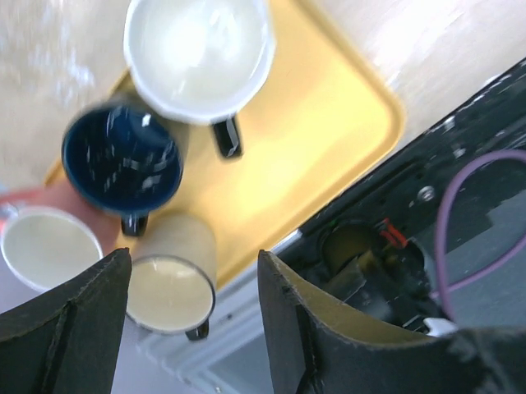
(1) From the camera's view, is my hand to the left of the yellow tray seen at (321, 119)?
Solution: Yes
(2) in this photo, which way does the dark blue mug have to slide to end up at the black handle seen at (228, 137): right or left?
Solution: right
